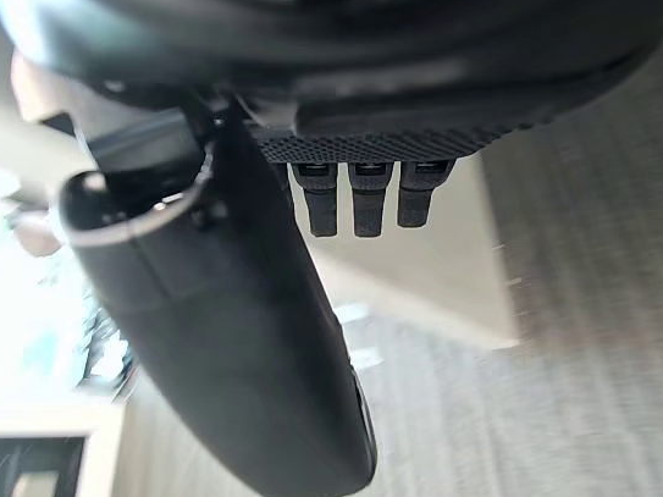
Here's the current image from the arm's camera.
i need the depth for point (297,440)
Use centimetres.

7.0 centimetres, roughly.

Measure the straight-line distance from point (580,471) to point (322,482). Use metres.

Roughly 0.641 metres in a straight line.

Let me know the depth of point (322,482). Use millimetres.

Close to 77 millimetres.

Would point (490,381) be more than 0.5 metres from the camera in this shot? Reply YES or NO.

YES.

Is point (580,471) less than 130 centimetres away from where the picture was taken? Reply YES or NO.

YES.

